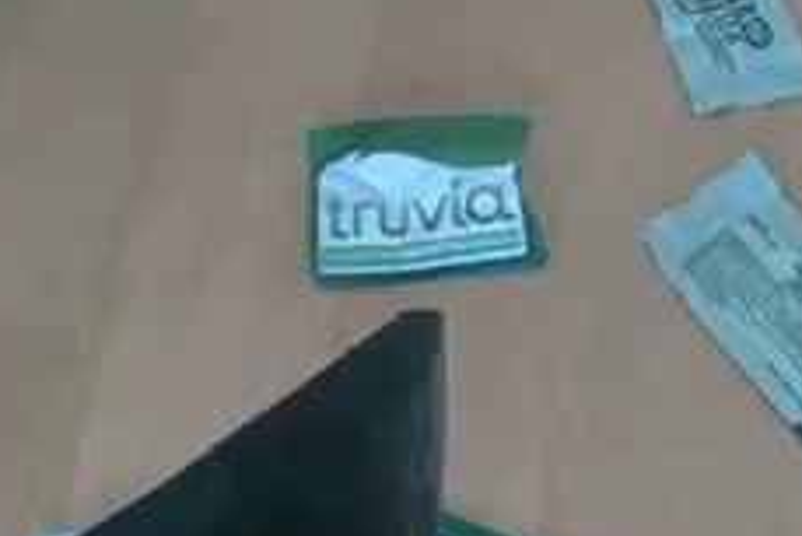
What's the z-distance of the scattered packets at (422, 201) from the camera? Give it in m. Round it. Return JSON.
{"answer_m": 0.26}
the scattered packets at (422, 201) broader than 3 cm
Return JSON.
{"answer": true}
